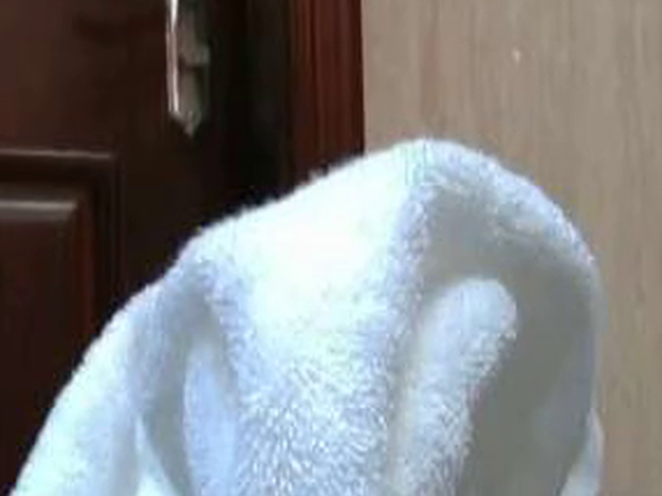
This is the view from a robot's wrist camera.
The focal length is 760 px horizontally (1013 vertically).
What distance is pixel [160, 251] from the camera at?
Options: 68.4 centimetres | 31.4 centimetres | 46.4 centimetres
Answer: 68.4 centimetres
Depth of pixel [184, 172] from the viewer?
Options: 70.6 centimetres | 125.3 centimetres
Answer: 70.6 centimetres
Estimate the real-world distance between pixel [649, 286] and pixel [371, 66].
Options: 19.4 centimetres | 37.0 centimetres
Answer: 37.0 centimetres
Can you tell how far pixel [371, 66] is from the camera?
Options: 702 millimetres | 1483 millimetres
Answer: 702 millimetres
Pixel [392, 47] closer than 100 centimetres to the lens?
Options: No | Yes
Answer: Yes
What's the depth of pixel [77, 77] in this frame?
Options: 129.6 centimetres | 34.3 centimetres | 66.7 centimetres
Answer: 66.7 centimetres
